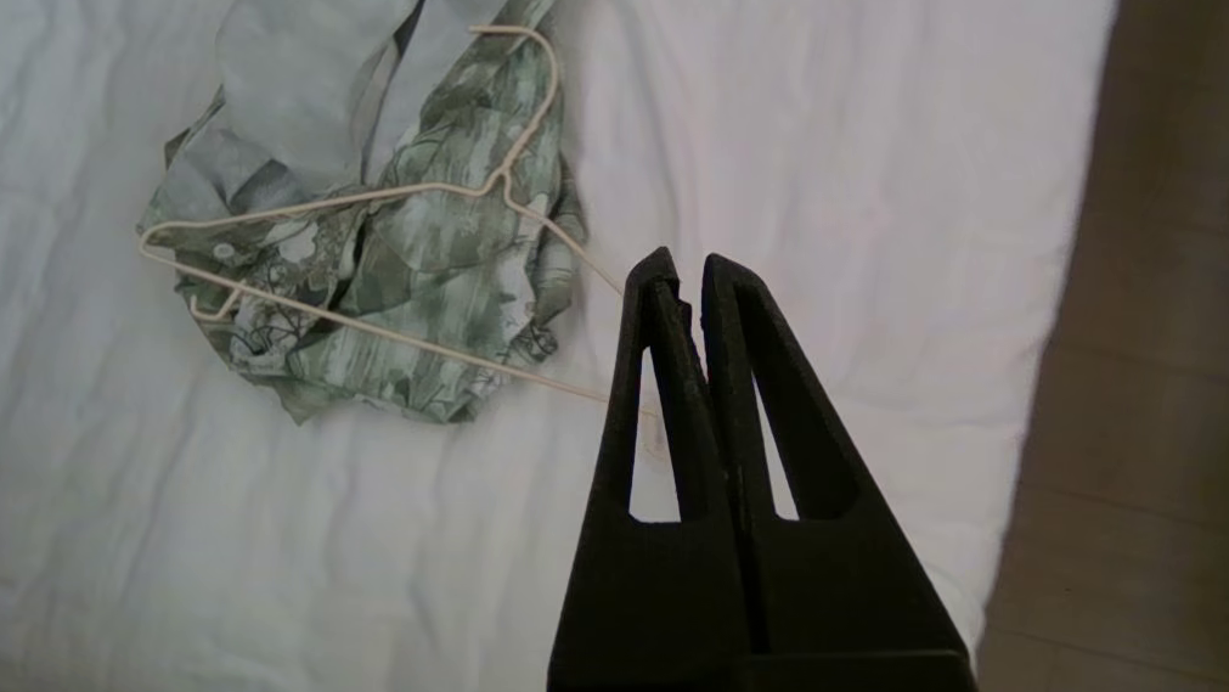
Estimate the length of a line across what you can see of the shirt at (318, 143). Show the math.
True size ~ 26.3 cm
Edge pixels: (174, 138), (562, 153)
Apparent size = sqrt((562 - 174)**2 + (153 - 138)**2) = 388 px
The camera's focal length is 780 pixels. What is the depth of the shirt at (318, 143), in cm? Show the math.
Depth = focal length * true size / apparent size = 780 * 26.3 / 388 = 52.9 cm
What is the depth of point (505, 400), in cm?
53.3
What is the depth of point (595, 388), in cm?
52.9
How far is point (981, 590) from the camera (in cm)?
52.1
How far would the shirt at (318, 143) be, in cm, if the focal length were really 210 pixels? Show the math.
Depth = focal length * true size / apparent size = 210 * 26.3 / 388 = 14.2 cm
